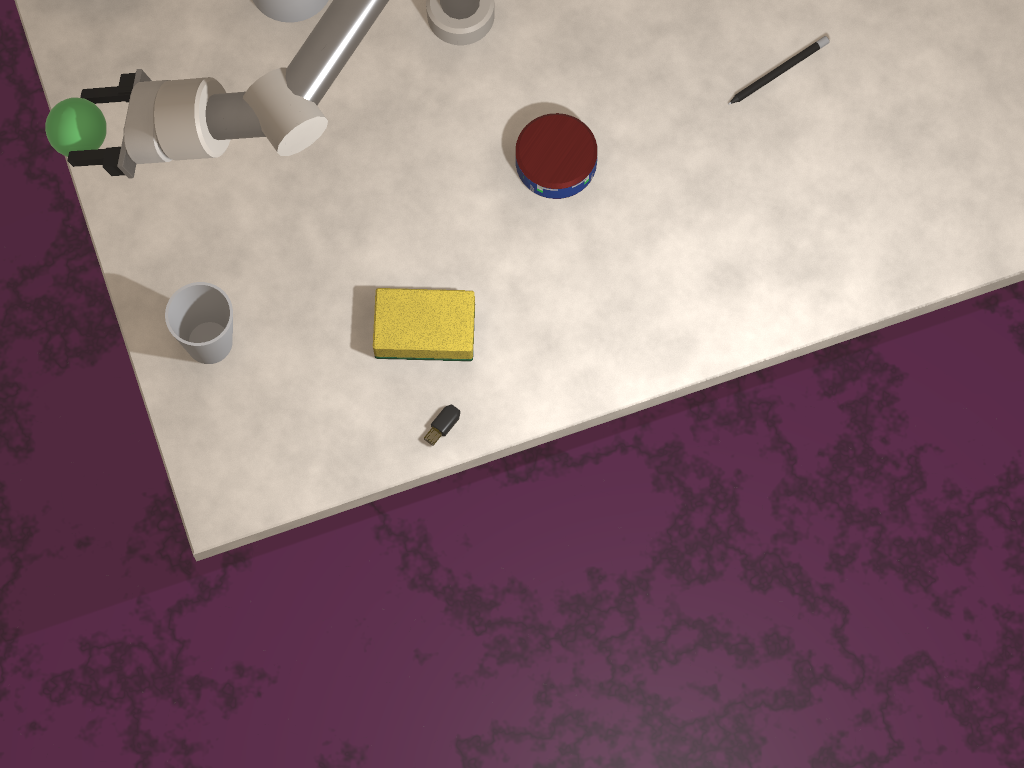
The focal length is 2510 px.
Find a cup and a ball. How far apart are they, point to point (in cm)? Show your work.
Cup: at (201, 321), depth ≈ 255.4 cm
Ball: at (75, 126), depth ≈ 232.8 cm
Gap across the image ≈ 19.7 cm
Depth gap = 255.4 - 232.8 = 22.6 cm
Distance = √(gap across the image² + depth gap²) = √(19.7² + 22.6²) = 30.0 cm
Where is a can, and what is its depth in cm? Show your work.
Location: (556, 156)
Edge pixels: (556, 113), (556, 198)
Apparent span = 198 - 113 = 85 px
True span ≈ 8.9 cm
Depth = focal length × true span / apparent span = 2510 × 8.9 / 85 = 262.8 cm
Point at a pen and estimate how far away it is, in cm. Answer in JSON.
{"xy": [780, 70], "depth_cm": 263.8}
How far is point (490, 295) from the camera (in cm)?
257.0
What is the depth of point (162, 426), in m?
2.53
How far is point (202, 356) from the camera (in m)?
2.51
